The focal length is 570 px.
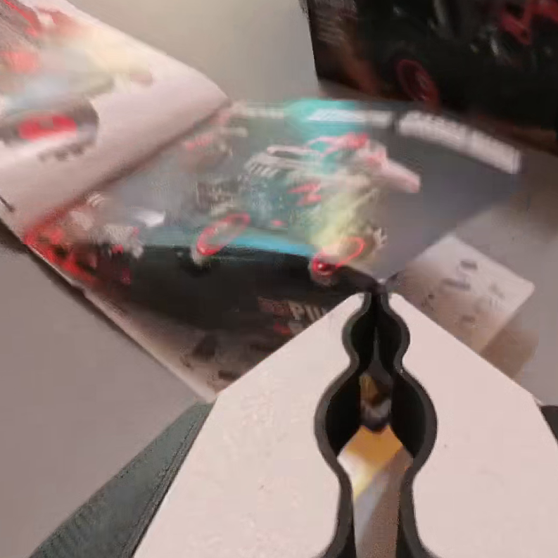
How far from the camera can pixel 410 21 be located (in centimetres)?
27.7

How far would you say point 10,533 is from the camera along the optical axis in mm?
204

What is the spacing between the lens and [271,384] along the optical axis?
3.89 inches

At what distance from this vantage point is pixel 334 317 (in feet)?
0.39

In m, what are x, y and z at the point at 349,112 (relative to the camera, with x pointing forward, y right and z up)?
(0.224, 0.029, 0.062)

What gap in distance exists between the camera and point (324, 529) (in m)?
0.07

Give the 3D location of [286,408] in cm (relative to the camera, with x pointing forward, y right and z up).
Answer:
(9.3, 0.2, -2.2)

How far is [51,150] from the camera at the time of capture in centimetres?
30.0

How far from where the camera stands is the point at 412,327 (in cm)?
11.3

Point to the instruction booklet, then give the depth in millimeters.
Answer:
[8,82], 337 millimeters

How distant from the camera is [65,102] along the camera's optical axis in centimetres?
32.3
